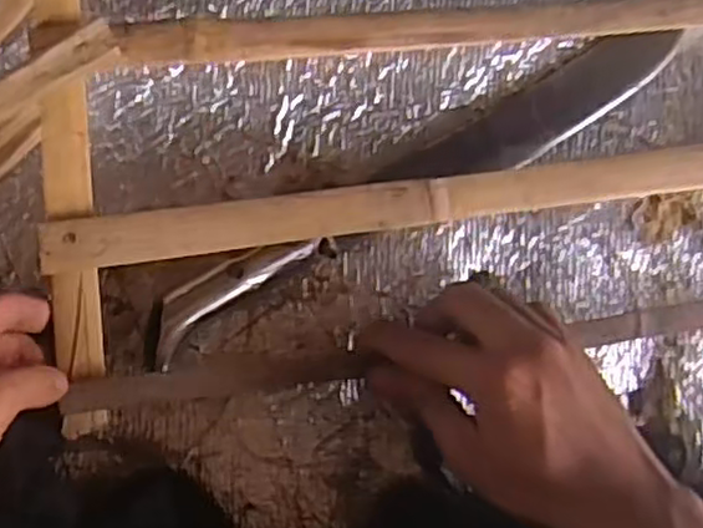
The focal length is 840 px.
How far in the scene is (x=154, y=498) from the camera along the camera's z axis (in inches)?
16.00

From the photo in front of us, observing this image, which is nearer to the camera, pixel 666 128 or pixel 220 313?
pixel 220 313

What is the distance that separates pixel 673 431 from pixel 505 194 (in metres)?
0.191

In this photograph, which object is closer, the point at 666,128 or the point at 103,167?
the point at 103,167

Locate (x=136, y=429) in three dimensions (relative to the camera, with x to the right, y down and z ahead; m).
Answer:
(-0.124, 0.094, 0.460)

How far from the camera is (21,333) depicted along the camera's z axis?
15.47 inches

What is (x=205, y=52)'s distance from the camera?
438 mm

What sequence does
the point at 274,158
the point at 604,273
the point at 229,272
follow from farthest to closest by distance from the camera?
the point at 604,273, the point at 274,158, the point at 229,272

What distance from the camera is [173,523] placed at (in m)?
0.401

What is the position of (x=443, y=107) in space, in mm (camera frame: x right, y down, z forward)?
(51, -93, 530)

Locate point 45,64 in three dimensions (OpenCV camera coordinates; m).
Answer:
(-0.154, -0.100, 0.406)

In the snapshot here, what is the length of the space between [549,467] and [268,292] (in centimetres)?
18.0

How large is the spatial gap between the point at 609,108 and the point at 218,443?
0.320 m

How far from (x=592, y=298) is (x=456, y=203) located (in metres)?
0.127

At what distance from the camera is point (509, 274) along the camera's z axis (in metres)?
0.534

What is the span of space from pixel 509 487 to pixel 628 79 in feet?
0.936

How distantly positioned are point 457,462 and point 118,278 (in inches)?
8.19

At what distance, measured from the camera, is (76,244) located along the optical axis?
402 millimetres

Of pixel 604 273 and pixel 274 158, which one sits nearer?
pixel 274 158

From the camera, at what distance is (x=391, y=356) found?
43.7 centimetres

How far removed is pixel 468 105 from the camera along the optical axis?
535 mm

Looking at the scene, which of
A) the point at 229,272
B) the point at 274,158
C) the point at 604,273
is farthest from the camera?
the point at 604,273

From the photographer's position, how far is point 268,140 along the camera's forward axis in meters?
0.499
